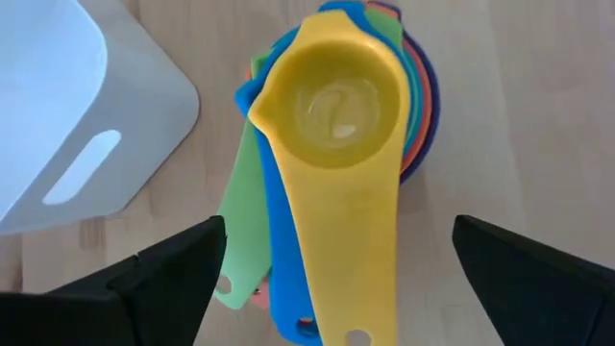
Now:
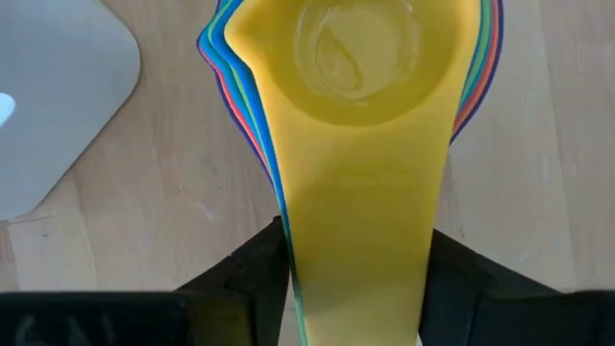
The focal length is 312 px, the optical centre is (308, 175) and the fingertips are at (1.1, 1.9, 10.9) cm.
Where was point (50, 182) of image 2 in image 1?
[133, 190]
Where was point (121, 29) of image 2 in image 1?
[187, 85]
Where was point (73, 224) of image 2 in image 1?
[145, 221]
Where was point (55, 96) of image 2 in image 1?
[141, 132]
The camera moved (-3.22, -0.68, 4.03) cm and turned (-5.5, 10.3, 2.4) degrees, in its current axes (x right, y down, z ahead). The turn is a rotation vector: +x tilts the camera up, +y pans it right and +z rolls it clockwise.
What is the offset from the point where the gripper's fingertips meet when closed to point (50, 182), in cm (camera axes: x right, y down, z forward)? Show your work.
In image 1: (133, 190)
Lens distortion: small
Corrected for the turn = (133, 190) rotated by (5.5, -10.3, -2.4) degrees = (51, 170)
Disparity in y = 170 - 182 = -12 px
Pixels from centre = 170 - 175 = -5 px
Depth = (focal length * move down - pixels from centre * move ahead) / disparity = (312 * (-0.68) - (-5) * 4.03) / (-12) = (-212.16 - (-20.15)) / (-12) = -192.01 / (-12) = 16.0 cm
Right of the camera: about -13.4 cm
Down from the camera: about 0.3 cm
Offset = (right, down, depth) - fingertips = (-13.4, 0.3, 16.0) - (1.1, 1.9, 10.9) = (-14.5, -1.6, 5.1) cm
Between the fingers? no
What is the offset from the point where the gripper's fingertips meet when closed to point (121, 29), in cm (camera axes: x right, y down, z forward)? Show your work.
In image 1: (187, 85)
Lens distortion: small, but the point shifts too little to triangulate reliably
Depth: about 14.4 cm
Right of the camera: about -8.8 cm
Down from the camera: about -6.8 cm
Offset = (right, down, depth) - fingertips = (-8.8, -6.8, 14.4) - (1.1, 1.9, 10.9) = (-9.9, -8.7, 3.5) cm
Between the fingers? no
